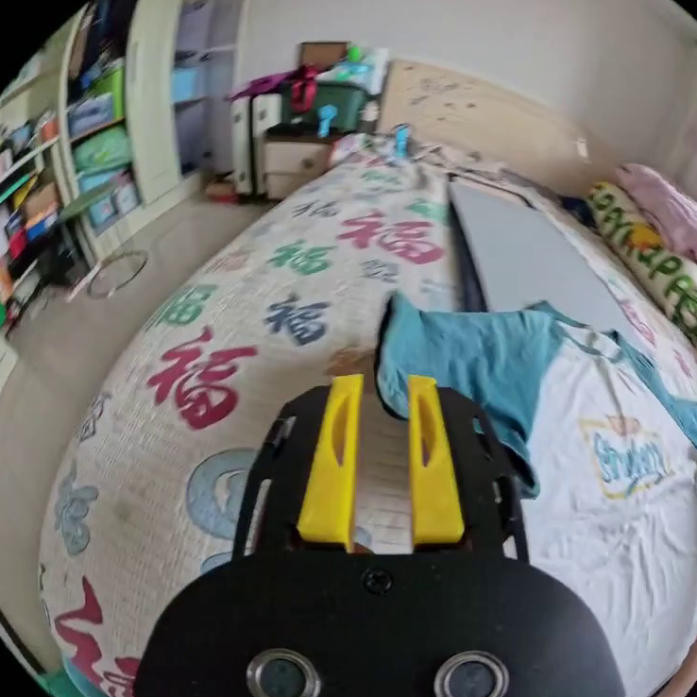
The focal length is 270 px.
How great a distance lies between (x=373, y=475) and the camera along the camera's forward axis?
25.5cm

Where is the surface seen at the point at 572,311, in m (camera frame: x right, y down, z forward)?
(0.486, -0.095, 0.449)

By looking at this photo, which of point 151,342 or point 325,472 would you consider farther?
point 151,342

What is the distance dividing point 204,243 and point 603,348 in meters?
1.985

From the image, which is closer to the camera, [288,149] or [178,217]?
[288,149]

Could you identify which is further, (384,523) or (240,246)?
(240,246)

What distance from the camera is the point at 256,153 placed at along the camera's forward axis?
153.9 cm

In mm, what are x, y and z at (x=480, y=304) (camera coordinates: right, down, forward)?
(229, -81, 428)

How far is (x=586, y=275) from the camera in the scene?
596 mm

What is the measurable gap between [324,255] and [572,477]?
0.548 meters

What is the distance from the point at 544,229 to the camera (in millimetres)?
788

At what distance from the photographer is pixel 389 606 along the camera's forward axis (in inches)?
1.42

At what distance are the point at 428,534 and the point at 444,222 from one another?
78.7 centimetres

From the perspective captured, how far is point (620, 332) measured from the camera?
426 millimetres

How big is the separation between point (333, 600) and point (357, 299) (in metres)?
0.408

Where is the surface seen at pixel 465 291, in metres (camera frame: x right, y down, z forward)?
(0.210, -0.108, 0.451)

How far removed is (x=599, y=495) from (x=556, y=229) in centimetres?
111.2

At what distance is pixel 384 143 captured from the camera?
4.072 ft

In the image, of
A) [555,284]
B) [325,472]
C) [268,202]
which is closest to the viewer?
[325,472]

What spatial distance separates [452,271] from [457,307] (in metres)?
0.119

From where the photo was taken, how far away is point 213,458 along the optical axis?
0.250 meters

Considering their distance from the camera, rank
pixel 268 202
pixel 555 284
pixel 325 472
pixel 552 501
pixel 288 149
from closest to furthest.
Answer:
pixel 325 472 < pixel 552 501 < pixel 555 284 < pixel 288 149 < pixel 268 202

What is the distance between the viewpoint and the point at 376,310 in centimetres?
41.1
